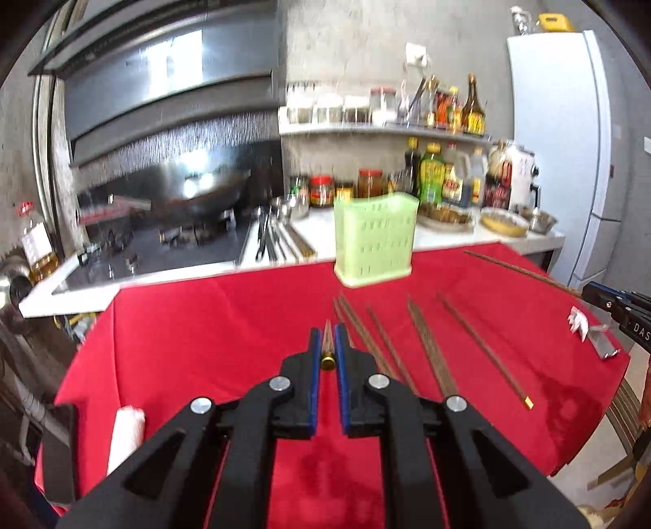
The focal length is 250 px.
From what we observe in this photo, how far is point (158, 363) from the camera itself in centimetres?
28.3

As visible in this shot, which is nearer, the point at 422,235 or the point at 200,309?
the point at 200,309

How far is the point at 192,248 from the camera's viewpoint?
600 millimetres

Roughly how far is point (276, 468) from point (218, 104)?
909mm

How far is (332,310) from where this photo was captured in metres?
0.384

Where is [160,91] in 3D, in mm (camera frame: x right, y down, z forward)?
(-545, -607, 527)

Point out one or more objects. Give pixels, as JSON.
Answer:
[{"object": "brass cap", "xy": [328, 361]}]

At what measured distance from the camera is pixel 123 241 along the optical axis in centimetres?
67.4

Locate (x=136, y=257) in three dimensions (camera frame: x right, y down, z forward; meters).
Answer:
(-0.499, -0.045, 0.528)

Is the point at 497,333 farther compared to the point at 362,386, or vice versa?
the point at 497,333

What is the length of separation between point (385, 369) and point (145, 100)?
100.7 cm

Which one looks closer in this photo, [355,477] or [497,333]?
[355,477]

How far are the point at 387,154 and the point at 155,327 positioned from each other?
89.4 cm

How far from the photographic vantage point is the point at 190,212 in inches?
20.55

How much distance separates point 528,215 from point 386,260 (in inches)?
28.16

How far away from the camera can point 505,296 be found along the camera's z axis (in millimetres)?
380

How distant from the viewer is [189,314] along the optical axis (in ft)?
1.241

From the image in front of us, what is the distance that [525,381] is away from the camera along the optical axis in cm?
22.5
